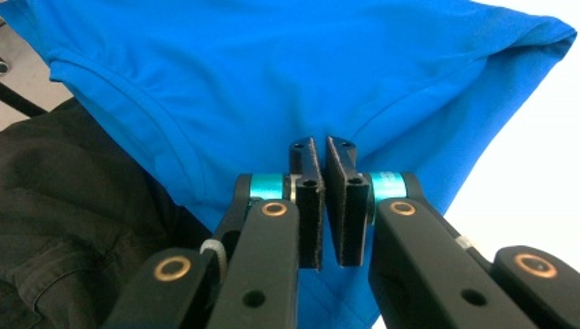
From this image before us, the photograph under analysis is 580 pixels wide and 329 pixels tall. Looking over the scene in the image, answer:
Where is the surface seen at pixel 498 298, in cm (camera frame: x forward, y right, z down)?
(4.7, 3.3, 2.1)

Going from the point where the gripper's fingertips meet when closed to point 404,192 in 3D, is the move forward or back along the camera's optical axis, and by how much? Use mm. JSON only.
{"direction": "back", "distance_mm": 29}

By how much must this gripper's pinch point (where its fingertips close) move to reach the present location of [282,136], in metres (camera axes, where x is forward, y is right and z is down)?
(0.047, -0.013, -0.021)

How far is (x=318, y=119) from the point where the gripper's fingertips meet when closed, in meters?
0.05

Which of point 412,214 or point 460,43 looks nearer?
point 412,214

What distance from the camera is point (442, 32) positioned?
6.85 inches

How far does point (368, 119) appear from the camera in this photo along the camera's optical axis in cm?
15.1

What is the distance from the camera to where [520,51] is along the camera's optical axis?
6.80 inches

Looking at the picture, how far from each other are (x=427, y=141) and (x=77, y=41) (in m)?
0.22

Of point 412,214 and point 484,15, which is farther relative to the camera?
point 484,15

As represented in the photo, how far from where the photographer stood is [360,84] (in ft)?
0.55

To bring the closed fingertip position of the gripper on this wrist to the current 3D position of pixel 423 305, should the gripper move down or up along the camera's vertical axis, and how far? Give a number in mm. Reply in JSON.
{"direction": "down", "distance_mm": 18}

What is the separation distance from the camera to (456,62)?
6.50 inches

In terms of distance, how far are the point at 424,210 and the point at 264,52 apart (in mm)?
143

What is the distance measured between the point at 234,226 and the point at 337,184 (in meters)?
0.04

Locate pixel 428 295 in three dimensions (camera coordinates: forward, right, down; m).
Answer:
(0.049, 0.023, 0.022)

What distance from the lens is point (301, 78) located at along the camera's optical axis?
16.8 cm

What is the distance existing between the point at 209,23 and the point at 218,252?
0.18 meters

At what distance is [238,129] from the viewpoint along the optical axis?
16.2 cm

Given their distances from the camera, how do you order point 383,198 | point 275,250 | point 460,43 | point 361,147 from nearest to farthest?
1. point 275,250
2. point 383,198
3. point 361,147
4. point 460,43

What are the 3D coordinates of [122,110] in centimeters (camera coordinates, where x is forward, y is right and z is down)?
(16.4, -9.3, -3.0)

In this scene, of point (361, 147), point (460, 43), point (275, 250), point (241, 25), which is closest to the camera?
point (275, 250)

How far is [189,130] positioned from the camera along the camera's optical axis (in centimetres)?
16.1

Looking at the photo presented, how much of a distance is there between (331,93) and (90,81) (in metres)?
0.14

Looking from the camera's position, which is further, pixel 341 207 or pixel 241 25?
pixel 241 25

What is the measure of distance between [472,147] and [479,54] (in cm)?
5.4

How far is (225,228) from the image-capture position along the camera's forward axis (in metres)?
0.07
